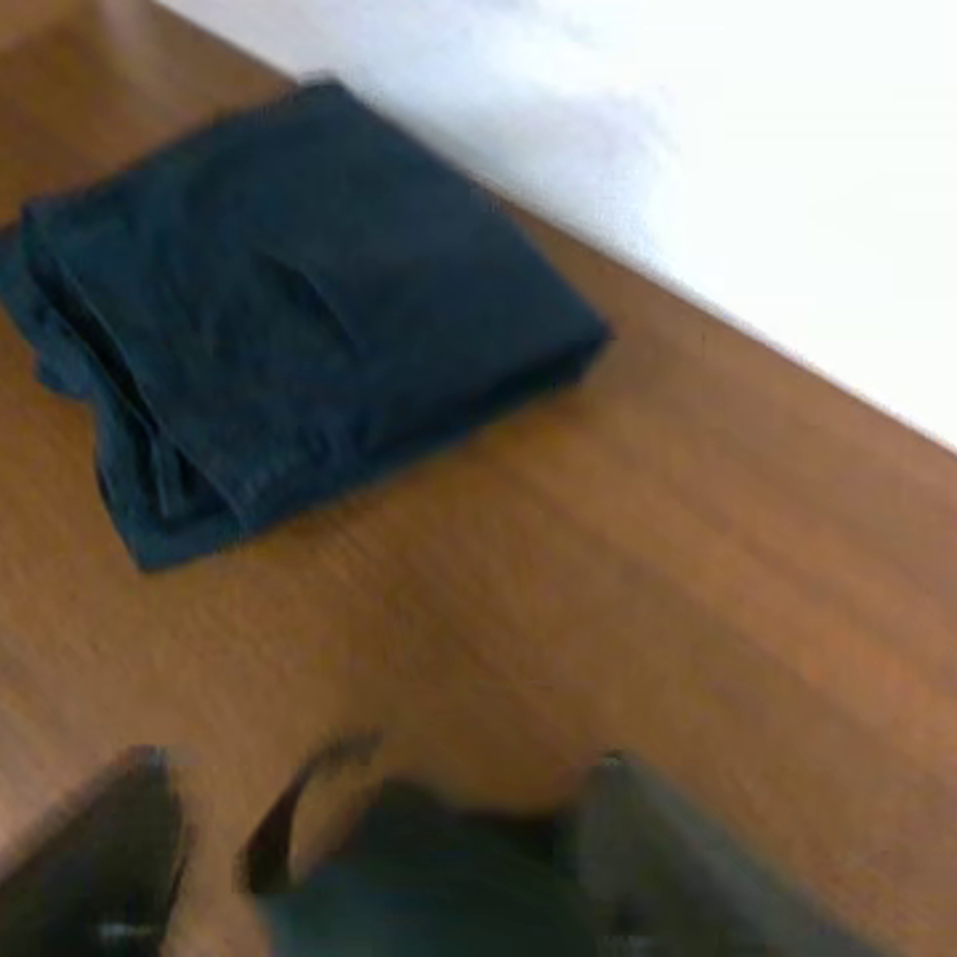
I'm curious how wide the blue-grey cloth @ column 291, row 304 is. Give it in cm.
24.8cm
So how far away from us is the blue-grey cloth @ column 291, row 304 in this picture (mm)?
458mm
